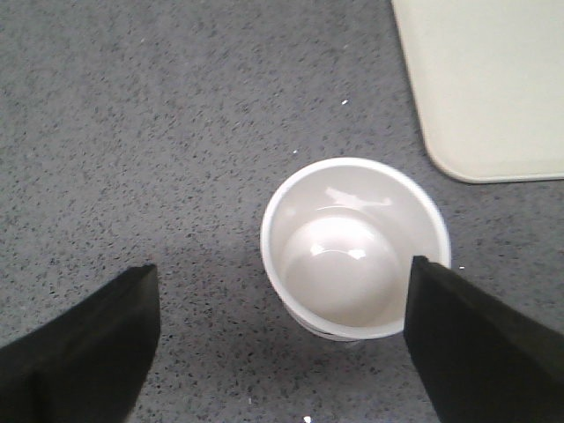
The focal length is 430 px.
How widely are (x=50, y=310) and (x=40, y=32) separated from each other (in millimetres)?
251

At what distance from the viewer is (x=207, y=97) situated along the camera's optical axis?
35.9 cm

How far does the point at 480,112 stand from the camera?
1.133ft

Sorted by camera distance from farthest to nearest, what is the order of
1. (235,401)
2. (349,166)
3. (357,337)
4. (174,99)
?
(174,99) > (235,401) > (349,166) > (357,337)

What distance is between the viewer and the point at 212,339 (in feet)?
0.929

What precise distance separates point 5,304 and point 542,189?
38.7 centimetres

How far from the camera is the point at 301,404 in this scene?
26.7 centimetres

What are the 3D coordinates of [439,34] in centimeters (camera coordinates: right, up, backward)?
(13.6, 13.6, -37.7)

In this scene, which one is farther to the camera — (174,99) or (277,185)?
(174,99)

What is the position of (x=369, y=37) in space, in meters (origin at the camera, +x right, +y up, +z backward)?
(0.076, 0.135, -0.380)

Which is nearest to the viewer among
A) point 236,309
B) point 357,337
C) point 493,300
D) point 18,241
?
point 493,300

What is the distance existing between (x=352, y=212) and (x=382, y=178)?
1.77 inches

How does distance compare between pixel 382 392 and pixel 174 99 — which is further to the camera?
pixel 174 99

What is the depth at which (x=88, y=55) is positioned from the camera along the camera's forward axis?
378 millimetres

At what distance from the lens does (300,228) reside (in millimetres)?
285

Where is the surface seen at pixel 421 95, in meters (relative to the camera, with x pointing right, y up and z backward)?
(0.112, 0.078, -0.351)

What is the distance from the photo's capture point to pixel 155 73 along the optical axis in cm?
36.9

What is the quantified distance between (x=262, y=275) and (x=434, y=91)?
0.204 metres

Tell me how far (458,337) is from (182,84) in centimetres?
32.5

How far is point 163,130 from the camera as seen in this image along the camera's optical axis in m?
0.347

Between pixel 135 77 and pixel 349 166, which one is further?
pixel 135 77

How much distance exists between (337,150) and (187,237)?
0.433 ft

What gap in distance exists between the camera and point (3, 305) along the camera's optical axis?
0.295m
